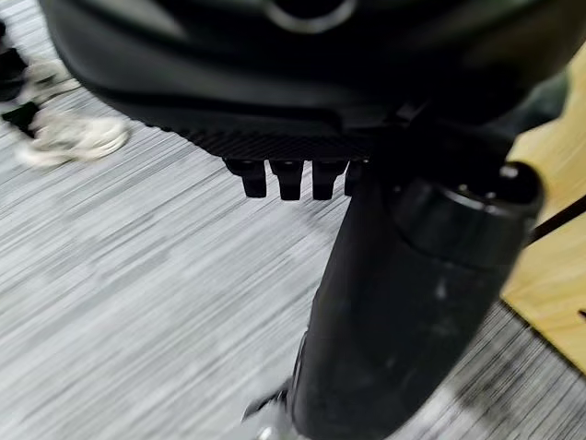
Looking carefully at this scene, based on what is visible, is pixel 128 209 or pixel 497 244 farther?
pixel 128 209

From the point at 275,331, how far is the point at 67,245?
587 millimetres

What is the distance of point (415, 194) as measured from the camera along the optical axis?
44mm

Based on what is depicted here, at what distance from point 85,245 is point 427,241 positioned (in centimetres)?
88.9

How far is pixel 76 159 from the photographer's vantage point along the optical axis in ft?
2.938

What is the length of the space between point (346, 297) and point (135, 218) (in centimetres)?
82.8

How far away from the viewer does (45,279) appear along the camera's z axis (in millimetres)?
701

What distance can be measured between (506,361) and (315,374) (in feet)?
2.167

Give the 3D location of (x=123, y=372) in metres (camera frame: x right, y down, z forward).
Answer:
(-0.348, 0.312, 0.580)

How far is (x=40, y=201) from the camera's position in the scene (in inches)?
32.47

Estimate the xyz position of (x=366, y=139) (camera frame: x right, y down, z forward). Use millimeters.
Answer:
(16, -17, 61)

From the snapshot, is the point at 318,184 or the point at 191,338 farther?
the point at 191,338

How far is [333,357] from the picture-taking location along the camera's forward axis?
0.215 ft

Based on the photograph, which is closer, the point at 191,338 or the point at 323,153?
the point at 323,153

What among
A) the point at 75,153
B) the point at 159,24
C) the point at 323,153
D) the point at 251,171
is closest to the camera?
the point at 159,24

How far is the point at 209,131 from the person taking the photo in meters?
0.065

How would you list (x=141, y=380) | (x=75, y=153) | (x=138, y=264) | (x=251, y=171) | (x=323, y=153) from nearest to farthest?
(x=323, y=153), (x=251, y=171), (x=141, y=380), (x=138, y=264), (x=75, y=153)

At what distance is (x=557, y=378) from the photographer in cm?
50.3

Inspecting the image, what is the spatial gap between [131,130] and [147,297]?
573mm

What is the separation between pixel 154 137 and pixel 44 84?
0.539 metres

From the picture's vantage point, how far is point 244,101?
5.0 cm

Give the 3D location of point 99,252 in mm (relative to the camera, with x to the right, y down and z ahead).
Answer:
(-483, 82, 725)

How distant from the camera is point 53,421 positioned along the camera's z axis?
0.545m
